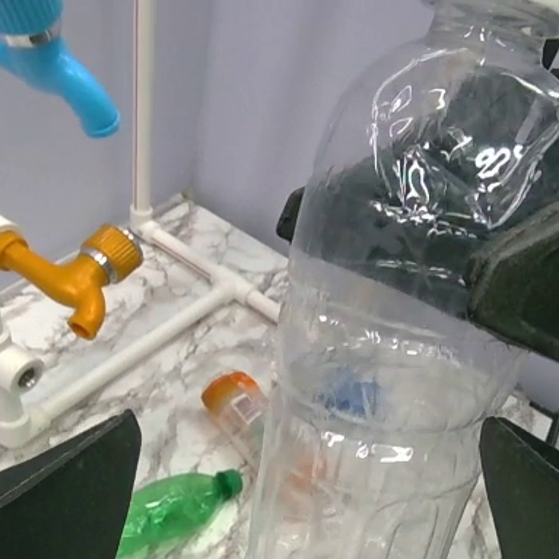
jaw tips to the blue tap at 40,50 forward along the approach axis ... 19.7 cm
the orange tap at 83,276 ahead of fingertips along the approach axis ... 21.2 cm
lateral correction for the blue tap at 40,50 ... Left
